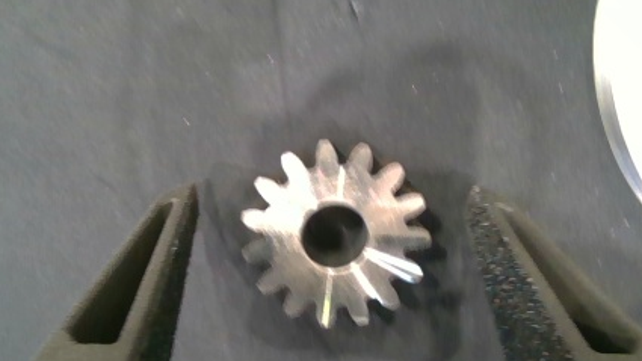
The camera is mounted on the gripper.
Operator: Checking: how far is pixel (24,11) from pixel (76,85), in centimetres?
Robot: 2.4 centimetres.
Operator: Let me know the depth of pixel (24,11). In centimetres, please.
Robot: 13.0 centimetres.
Operator: Roughly how far is pixel (354,287) from pixel (219,192) in the actual scene, in centimetres?
Robot: 4.8 centimetres.
